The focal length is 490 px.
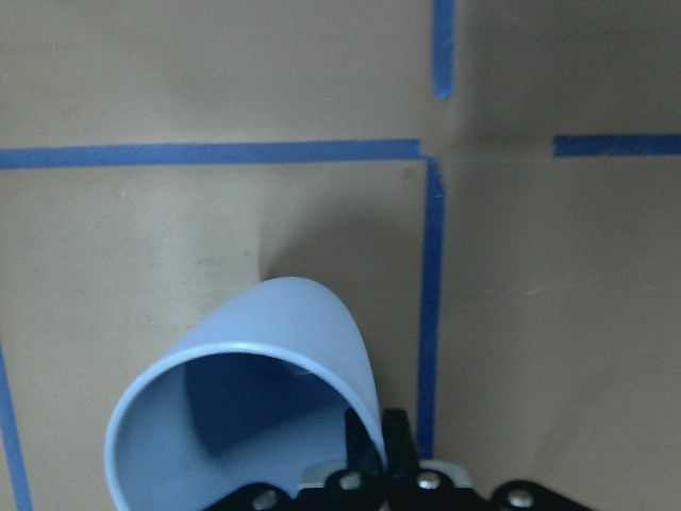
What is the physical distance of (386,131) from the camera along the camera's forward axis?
0.775 feet

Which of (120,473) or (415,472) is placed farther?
(120,473)

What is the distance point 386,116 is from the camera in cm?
23.4

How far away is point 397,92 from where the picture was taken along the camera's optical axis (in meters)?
0.231

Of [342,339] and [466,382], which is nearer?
[342,339]

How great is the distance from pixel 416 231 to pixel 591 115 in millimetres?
98

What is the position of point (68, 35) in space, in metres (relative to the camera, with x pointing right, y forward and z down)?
(-0.129, 0.228, -0.102)

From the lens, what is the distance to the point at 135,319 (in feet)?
0.863

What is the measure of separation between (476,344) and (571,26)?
0.526 feet

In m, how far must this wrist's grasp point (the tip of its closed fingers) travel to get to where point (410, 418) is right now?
0.121

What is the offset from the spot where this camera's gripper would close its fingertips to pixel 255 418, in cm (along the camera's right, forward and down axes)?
(-4.9, 4.3, 0.9)

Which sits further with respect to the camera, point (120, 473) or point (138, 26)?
point (138, 26)

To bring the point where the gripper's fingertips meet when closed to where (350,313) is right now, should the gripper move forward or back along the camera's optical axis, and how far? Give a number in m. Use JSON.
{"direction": "forward", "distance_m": 0.099}

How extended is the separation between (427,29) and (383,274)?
0.387 feet

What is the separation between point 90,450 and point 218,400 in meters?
0.143

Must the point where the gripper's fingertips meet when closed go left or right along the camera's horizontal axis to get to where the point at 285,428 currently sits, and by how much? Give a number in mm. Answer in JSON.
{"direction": "left", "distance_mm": 37}

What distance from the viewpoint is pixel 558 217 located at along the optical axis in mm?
245

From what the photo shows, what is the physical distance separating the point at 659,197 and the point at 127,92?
0.263m

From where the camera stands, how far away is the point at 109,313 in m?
0.263

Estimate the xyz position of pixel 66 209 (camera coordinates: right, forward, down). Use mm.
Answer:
(-141, 249, -23)

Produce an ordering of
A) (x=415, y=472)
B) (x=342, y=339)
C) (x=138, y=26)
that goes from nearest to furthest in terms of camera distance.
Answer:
(x=415, y=472) → (x=342, y=339) → (x=138, y=26)

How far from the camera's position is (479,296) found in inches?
10.07

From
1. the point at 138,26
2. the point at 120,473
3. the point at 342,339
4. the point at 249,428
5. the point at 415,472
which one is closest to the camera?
the point at 415,472

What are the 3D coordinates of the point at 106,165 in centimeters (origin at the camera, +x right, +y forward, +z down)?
(-11.8, 24.3, -4.4)

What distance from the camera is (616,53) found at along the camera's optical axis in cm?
22.5

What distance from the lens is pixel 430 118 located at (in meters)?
0.234

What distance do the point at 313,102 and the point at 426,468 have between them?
0.173 m
